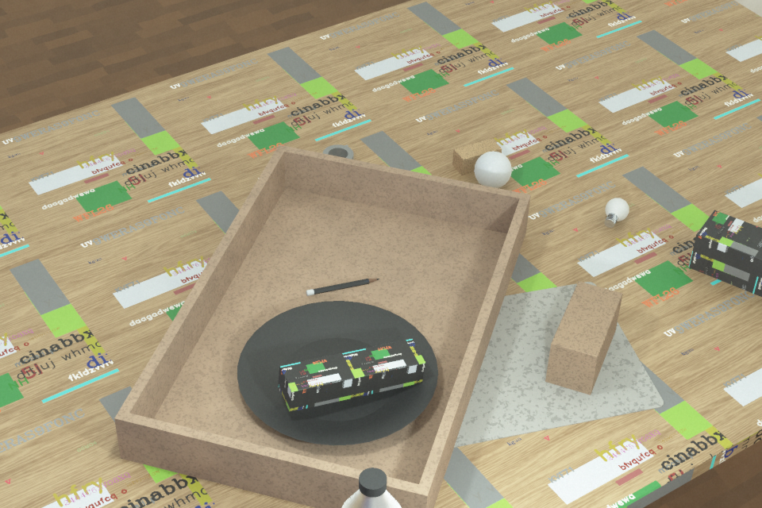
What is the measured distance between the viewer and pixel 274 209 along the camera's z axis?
6.892 ft

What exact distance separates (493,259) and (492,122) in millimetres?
357

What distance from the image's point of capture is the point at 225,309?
192.9cm

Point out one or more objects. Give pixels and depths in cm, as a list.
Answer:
- bulb (616, 211): 207.9 cm
- plate (325, 339): 188.2 cm

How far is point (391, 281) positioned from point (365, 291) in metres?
0.045

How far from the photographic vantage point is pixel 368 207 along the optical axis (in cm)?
211.1

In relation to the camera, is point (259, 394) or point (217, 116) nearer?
point (259, 394)

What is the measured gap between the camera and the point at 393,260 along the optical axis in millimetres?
2017

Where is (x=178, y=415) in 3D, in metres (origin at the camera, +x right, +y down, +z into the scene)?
(-0.266, 0.212, 1.773)

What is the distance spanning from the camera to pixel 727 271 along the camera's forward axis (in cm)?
198.9

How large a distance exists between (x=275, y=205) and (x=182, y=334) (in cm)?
36.4

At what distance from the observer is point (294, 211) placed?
209.9 centimetres

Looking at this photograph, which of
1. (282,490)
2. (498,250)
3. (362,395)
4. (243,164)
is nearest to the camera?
(282,490)

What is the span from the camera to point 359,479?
1440 millimetres

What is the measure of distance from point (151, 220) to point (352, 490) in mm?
648

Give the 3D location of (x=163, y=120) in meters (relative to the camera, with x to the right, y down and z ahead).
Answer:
(-0.365, -0.225, 2.279)

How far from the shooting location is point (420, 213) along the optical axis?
6.874 feet

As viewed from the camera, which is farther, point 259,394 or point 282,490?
point 259,394
